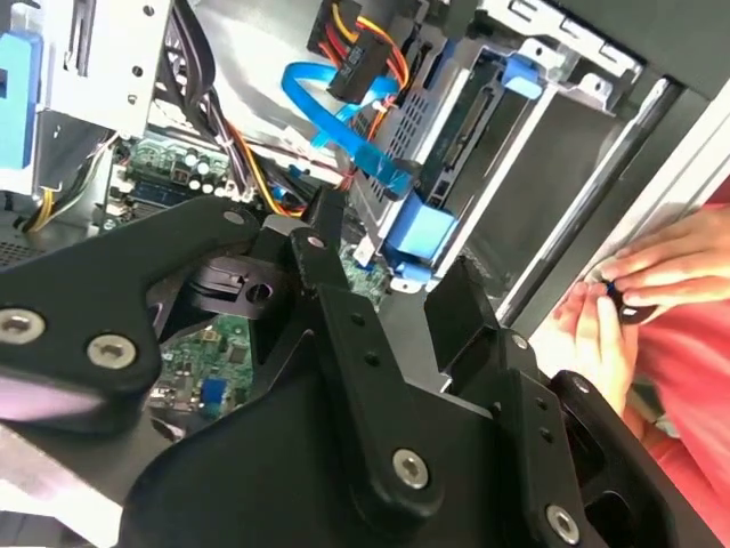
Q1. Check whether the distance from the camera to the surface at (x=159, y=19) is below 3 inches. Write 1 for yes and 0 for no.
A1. 0

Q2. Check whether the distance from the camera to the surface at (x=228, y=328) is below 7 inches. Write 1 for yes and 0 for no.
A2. 0

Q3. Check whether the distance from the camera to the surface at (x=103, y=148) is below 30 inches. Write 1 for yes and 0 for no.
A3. 1

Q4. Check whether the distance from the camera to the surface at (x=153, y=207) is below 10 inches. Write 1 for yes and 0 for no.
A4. 0

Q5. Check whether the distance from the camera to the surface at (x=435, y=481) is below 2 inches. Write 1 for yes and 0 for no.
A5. 0

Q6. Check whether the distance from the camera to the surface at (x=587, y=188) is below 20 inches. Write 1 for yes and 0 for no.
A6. 1

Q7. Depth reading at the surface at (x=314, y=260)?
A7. Around 4.2 inches.

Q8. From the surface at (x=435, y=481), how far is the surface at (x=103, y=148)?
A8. Around 12.6 inches.

